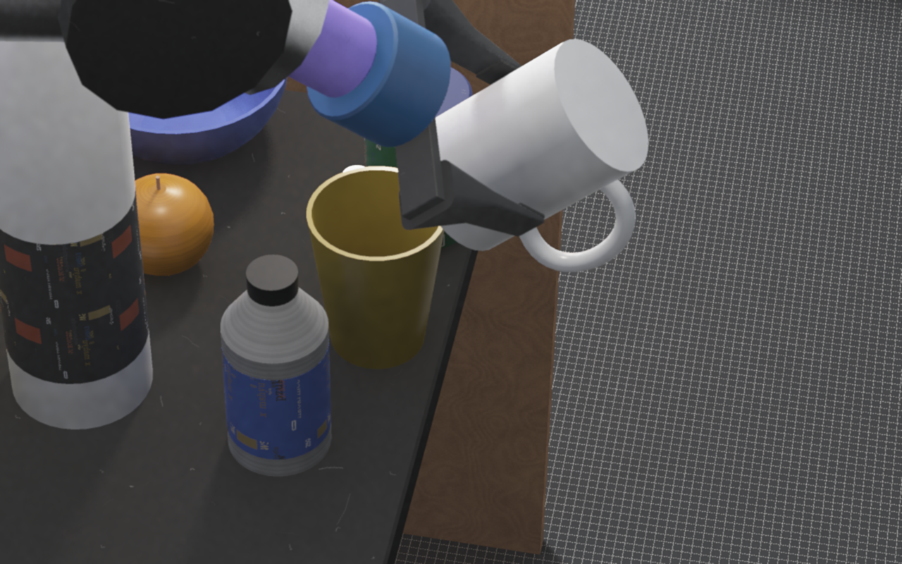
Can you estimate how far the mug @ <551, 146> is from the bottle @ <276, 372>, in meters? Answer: 0.31 meters
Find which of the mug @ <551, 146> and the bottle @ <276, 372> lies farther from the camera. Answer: Farther: the bottle
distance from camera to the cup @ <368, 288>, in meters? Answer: Looks like 1.56 meters.
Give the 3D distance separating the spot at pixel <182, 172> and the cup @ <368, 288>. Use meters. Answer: Roughly 0.25 meters.
